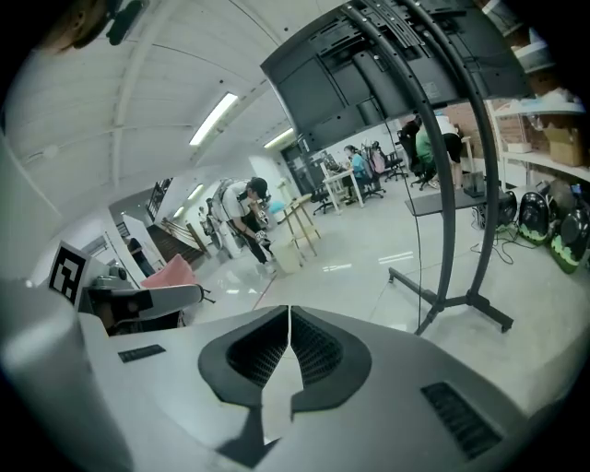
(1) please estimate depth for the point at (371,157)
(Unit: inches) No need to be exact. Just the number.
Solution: 91
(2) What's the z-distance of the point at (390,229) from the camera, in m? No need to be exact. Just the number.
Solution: 1.50
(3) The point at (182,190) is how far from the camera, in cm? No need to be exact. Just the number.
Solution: 408
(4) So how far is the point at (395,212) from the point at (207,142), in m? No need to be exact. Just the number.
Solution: 4.03
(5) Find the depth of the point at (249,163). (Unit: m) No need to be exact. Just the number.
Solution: 3.70
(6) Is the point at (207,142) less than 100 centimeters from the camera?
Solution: no
